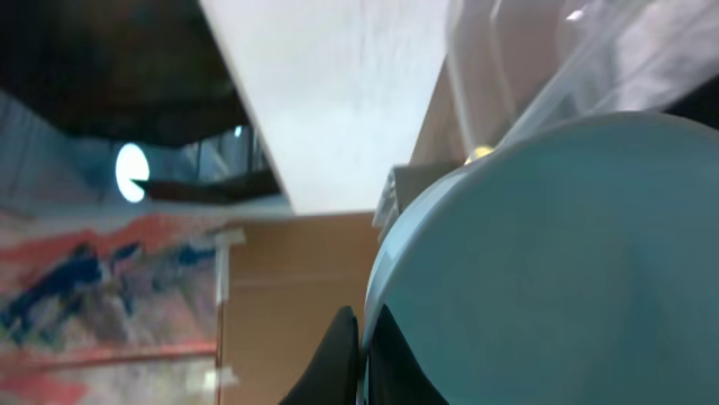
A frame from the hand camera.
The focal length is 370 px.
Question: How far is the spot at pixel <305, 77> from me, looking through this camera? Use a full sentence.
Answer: The estimated depth of the spot at pixel <305, 77> from the camera is 63.8 centimeters.

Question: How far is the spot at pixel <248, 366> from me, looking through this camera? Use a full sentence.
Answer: The estimated depth of the spot at pixel <248, 366> from the camera is 114.2 centimeters.

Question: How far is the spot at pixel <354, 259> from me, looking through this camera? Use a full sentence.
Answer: The estimated depth of the spot at pixel <354, 259> from the camera is 126.3 centimeters.

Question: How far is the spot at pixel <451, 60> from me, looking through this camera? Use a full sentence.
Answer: The estimated depth of the spot at pixel <451, 60> from the camera is 26.3 centimeters.

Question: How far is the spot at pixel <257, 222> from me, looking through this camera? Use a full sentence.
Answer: The estimated depth of the spot at pixel <257, 222> from the camera is 131.9 centimeters.

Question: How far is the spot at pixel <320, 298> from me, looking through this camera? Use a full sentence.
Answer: The estimated depth of the spot at pixel <320, 298> from the camera is 121.6 centimeters.

